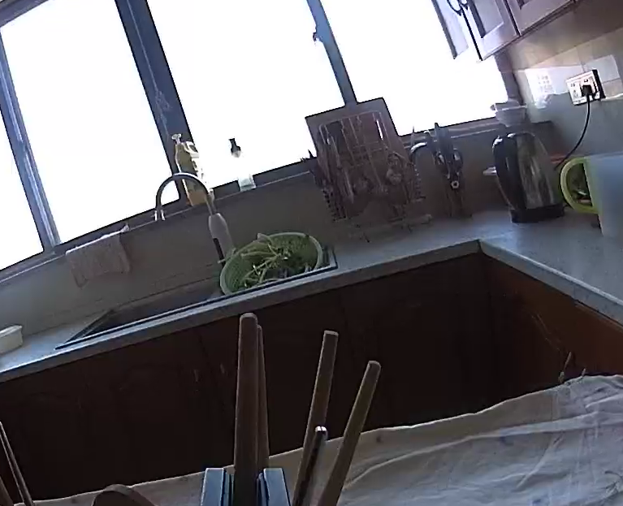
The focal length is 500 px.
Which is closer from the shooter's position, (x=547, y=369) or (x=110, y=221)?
(x=547, y=369)

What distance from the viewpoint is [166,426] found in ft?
3.960

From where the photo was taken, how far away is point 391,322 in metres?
1.169

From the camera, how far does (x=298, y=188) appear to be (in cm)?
166.2

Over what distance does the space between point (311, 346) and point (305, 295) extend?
0.125 m

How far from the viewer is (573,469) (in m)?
0.351

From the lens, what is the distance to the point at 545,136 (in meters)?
1.689

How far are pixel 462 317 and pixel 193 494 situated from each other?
2.856ft

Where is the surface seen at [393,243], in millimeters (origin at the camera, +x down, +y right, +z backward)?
(-30, 219, -1332)

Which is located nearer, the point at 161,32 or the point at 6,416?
the point at 6,416

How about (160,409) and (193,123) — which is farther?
(193,123)

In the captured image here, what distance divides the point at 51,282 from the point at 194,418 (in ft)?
3.023

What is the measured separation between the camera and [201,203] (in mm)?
1665

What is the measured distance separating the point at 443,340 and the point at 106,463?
967mm

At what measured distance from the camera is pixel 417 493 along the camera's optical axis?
1.253 feet

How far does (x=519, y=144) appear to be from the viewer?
116.4 centimetres

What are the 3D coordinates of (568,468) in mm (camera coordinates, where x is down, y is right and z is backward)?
(166, 224, -354)
